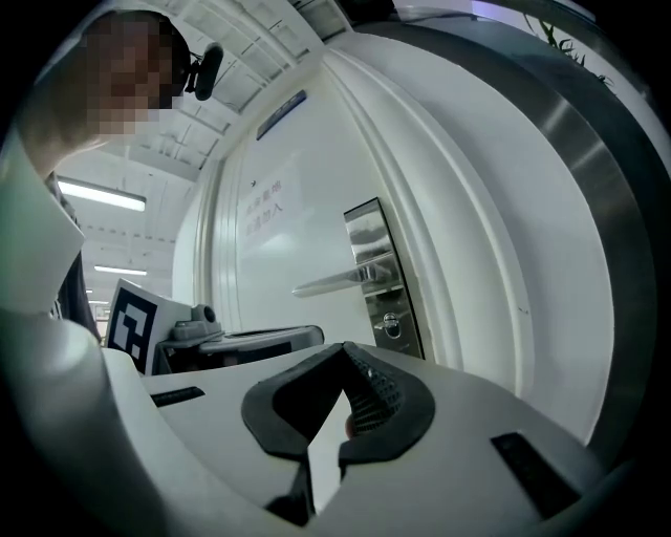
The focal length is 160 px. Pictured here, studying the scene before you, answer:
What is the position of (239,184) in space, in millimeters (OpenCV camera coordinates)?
(-410, -340, 548)

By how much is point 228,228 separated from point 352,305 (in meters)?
0.587

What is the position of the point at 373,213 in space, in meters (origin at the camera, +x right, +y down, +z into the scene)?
(0.057, -0.086, 0.247)

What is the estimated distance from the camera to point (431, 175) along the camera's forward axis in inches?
6.74

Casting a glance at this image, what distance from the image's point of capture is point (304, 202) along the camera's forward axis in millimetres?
337

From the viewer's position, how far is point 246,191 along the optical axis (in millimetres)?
500

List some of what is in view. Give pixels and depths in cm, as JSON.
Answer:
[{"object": "key", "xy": [390, 323], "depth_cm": 21.4}]

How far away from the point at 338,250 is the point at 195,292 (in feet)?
2.420

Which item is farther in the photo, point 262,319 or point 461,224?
point 262,319

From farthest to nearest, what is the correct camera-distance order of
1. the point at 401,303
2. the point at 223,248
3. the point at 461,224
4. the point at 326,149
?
the point at 223,248 > the point at 326,149 > the point at 401,303 > the point at 461,224

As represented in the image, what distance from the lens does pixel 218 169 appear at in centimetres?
73.4

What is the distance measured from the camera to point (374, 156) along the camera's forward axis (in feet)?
0.754

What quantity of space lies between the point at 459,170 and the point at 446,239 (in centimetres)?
8.7

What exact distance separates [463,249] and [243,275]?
522 millimetres

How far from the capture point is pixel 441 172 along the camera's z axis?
0.528ft

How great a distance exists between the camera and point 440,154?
0.159 meters

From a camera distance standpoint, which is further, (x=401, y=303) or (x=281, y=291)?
(x=281, y=291)

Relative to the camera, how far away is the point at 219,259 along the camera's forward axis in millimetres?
560
